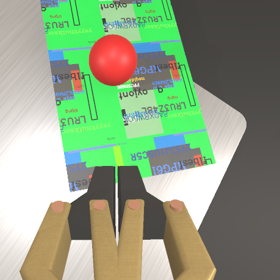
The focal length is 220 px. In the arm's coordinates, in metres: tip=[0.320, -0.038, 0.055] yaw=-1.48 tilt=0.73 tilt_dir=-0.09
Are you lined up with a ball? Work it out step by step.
Ball: pixel (113, 60)
Going straight down, the gripper lands at: (102, 181)
Gap right in the image ≈ 0.005 m
Gap up in the image ≈ 0.088 m
Image right, in the arm's axes = (cos(yaw), sin(yaw)) = (cos(-1.48), sin(-1.48)) = (0.091, -0.996)
Image up, in the arm's axes = (-sin(yaw), cos(yaw)) = (0.996, 0.091)
Move = gap right * image right + gap up * image up = 0.005 * (0.091, -0.996) + 0.088 * (0.996, 0.091) = (0.088, 0.003) m
New position = tip + move = (0.320, -0.038) + (0.088, 0.003) = (0.408, -0.035) m
Length of the move = sqrt(0.088^2 + 0.003^2) = 0.088 m
Lined up (within 0.02 m)? 0.088 >= 0.02, so no
